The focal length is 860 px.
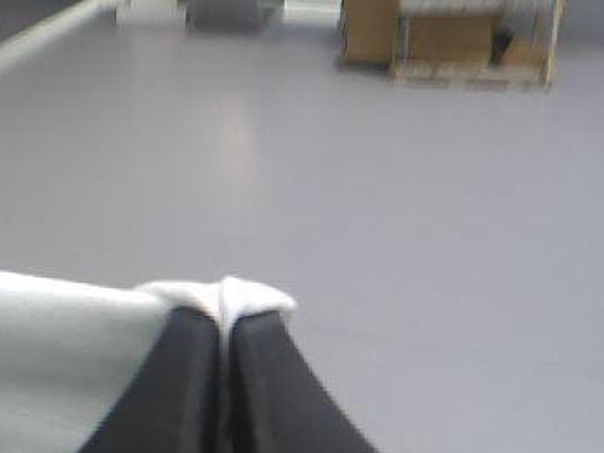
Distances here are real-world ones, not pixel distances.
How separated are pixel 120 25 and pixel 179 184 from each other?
240.7 cm

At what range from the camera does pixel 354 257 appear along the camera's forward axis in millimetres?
2554

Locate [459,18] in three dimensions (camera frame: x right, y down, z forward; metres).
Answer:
(0.747, -0.996, 4.133)

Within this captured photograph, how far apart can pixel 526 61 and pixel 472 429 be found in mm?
2755

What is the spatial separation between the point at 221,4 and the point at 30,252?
2663 mm

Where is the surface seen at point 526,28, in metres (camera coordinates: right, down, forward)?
(1.078, -0.959, 4.222)

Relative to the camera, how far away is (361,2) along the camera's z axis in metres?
4.211

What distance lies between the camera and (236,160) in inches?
125.70

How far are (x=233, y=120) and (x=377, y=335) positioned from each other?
1628mm

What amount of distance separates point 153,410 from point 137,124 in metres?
3.480

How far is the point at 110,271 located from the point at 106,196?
501 millimetres

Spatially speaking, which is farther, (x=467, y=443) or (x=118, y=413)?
(x=467, y=443)

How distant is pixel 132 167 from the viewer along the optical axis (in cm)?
307.2

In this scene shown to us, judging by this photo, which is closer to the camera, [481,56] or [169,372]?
[169,372]

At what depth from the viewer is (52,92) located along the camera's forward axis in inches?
148.82

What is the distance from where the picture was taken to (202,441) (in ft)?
0.296

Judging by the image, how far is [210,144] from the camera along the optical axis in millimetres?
3324

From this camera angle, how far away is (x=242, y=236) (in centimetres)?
264.0

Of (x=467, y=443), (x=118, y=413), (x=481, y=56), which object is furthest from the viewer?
(x=481, y=56)

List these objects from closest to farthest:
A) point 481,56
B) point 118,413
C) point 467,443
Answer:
point 118,413
point 467,443
point 481,56

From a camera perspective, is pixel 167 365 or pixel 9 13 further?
pixel 9 13

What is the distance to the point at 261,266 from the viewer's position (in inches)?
97.73

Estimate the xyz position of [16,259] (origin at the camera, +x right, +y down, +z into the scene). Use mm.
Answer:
(-827, 99, 2443)
